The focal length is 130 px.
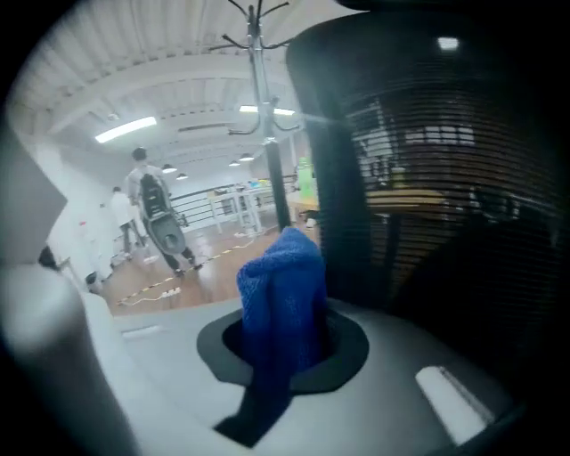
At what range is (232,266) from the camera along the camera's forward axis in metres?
1.49

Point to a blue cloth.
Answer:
(283,268)

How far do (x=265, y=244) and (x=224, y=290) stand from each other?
92.2 cm

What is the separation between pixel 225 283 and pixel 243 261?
39.9 centimetres

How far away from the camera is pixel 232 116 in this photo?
285.4 cm

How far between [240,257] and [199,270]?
0.56 meters

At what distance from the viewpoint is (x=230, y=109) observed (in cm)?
262.3

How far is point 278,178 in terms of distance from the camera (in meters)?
0.42

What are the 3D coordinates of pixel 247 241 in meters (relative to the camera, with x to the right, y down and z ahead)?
(-0.636, 0.258, 2.108)

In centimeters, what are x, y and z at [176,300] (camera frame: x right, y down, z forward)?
(-105.5, 72.0, 97.4)

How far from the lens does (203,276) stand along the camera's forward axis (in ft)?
4.37

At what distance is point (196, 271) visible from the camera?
1.44 metres

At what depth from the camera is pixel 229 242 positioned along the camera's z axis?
7.052ft

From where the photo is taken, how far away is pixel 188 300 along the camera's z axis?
3.238 feet
